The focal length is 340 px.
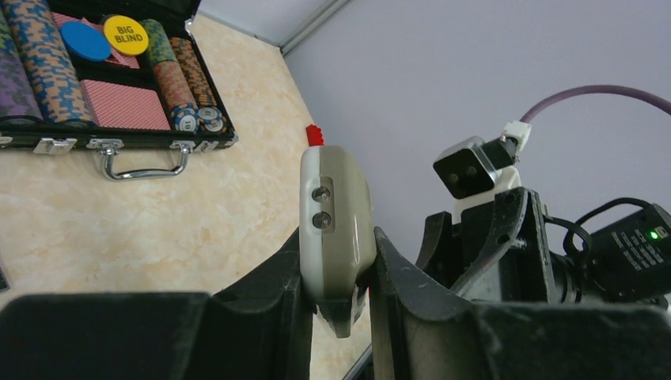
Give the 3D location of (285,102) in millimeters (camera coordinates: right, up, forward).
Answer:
(-128, 200, 782)

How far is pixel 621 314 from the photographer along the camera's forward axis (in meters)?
0.03

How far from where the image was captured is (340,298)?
0.312ft

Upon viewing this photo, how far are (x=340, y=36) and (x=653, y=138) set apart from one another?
2.247 feet

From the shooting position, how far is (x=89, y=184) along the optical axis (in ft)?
1.17

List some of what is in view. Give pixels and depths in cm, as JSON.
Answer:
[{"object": "remote control", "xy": [336, 214], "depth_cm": 9.6}]

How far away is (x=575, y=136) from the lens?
65.3 centimetres

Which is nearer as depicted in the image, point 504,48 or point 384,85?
point 504,48

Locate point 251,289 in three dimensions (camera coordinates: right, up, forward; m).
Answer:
(-0.021, -0.023, 0.080)

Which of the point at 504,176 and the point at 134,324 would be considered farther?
the point at 504,176

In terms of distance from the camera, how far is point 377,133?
846 mm

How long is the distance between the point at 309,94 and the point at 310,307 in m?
0.88

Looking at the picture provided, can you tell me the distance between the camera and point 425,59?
774 millimetres

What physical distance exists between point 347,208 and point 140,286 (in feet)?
1.13

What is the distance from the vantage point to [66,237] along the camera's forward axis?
0.32 metres

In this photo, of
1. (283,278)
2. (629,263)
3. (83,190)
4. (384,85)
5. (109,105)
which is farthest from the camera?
(384,85)

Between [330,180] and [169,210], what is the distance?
382 millimetres

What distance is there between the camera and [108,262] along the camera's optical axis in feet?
1.11
